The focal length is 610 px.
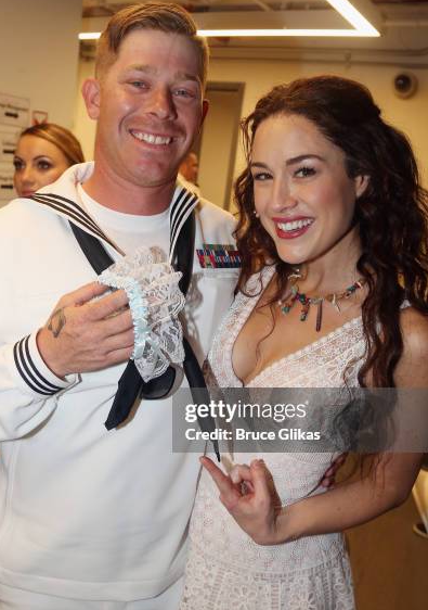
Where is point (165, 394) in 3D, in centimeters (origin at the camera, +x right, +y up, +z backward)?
(-12, -21, -144)

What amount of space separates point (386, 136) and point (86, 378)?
1.01m

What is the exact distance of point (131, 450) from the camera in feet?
4.97

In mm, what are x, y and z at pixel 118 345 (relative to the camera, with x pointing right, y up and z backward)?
(-195, -83, -1247)

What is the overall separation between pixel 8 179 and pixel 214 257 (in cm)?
261

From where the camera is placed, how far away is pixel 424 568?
364cm

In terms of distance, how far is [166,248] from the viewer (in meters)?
1.69

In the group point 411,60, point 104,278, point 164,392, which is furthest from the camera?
point 411,60

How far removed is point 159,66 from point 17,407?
3.12 feet

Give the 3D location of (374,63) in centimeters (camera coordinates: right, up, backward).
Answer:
(166, 249, -633)

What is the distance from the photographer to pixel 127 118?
1.65m

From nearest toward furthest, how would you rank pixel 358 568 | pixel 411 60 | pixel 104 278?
pixel 104 278, pixel 358 568, pixel 411 60

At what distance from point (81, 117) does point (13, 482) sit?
7.73 meters

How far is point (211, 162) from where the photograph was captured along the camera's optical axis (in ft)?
27.5

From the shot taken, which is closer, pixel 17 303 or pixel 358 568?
pixel 17 303

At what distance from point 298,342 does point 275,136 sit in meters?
0.53

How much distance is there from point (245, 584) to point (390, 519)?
9.80 ft

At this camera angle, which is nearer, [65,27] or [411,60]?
[65,27]

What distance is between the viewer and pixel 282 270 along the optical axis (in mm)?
1832

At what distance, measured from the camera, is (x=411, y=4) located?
19.0ft

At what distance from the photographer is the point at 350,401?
1.51 m

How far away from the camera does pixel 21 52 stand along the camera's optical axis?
12.5 feet

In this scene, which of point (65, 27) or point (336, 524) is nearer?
point (336, 524)
